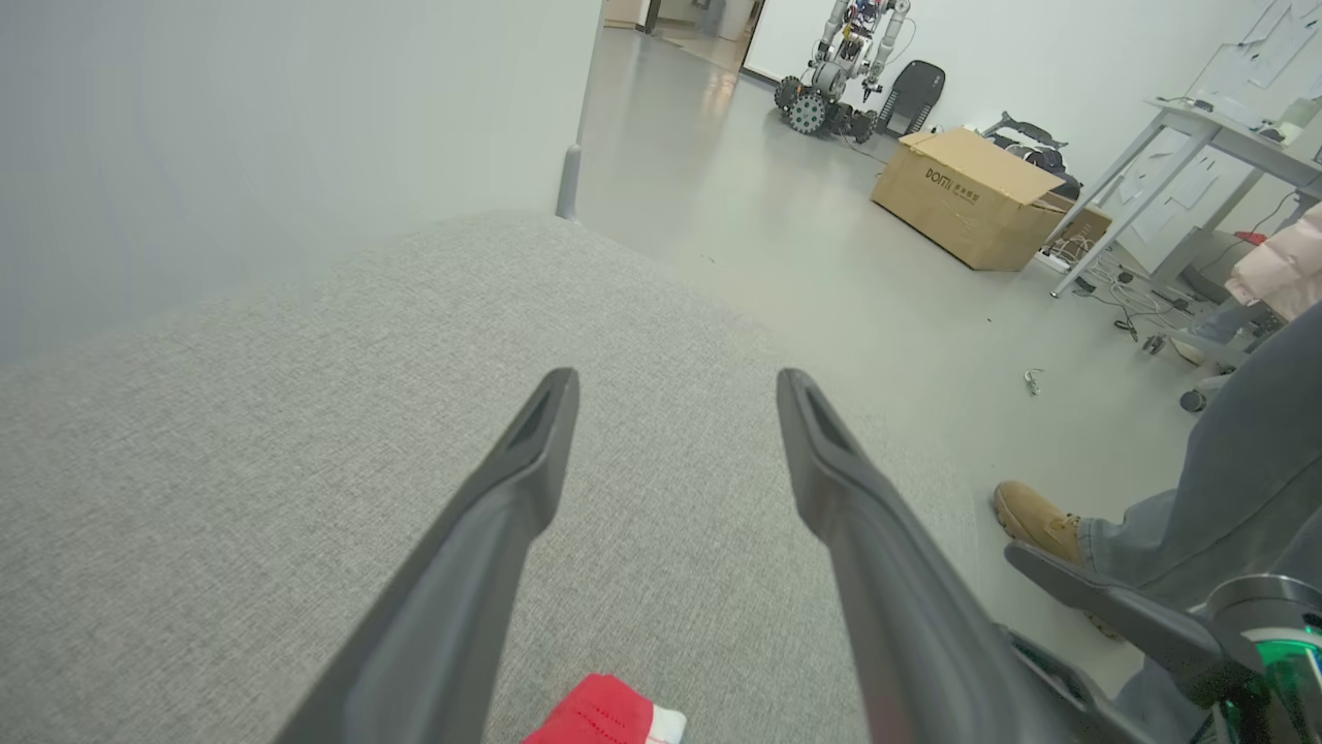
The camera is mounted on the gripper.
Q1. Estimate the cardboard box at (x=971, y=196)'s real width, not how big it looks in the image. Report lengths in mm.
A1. 434 millimeters.

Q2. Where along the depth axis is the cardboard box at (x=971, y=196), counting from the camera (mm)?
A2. 1842 millimeters.

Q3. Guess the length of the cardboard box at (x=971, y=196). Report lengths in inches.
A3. 26.2 inches.

